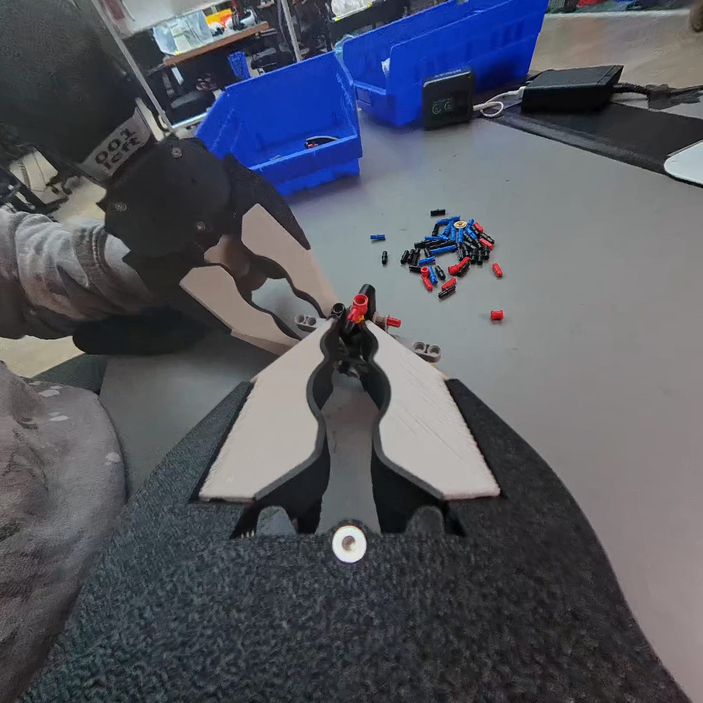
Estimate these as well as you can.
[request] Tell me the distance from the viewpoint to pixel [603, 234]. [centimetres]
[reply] 26 centimetres, roughly.
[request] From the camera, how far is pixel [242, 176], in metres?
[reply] Somewhere near 0.18 metres.
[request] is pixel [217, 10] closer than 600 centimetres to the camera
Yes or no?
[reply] Yes
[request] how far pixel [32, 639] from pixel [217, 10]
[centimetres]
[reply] 392 centimetres or so.
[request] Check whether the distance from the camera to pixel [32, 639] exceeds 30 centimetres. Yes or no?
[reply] No
